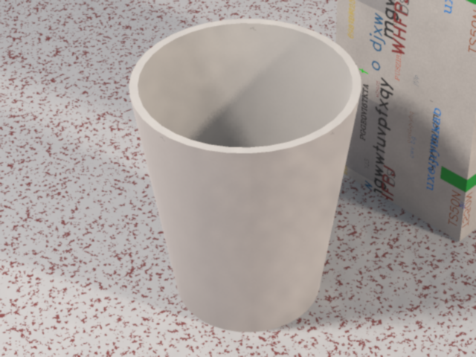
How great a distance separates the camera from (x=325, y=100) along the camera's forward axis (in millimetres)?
472

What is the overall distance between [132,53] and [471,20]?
0.724ft

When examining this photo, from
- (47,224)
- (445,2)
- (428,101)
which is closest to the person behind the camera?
(445,2)

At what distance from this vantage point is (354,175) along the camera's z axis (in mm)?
550

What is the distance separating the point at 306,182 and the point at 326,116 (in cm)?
4.9

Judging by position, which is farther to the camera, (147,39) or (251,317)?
(147,39)

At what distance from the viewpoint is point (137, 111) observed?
1.418 ft

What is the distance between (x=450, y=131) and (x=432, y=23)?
45 millimetres

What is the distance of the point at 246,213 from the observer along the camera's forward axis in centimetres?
43.5

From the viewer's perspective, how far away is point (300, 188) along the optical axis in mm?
433

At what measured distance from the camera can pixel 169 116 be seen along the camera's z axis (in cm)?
47.7

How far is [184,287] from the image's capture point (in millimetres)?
484

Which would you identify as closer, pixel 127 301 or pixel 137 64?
pixel 137 64

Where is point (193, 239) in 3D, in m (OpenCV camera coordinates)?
(-0.016, 0.022, 0.454)

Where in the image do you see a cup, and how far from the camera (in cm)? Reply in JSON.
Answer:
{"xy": [246, 198], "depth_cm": 42.9}

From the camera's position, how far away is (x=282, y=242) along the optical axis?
45.0cm

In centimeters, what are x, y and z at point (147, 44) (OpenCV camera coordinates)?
(-4.5, -6.7, 63.7)

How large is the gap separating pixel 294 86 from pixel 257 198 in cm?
6.8
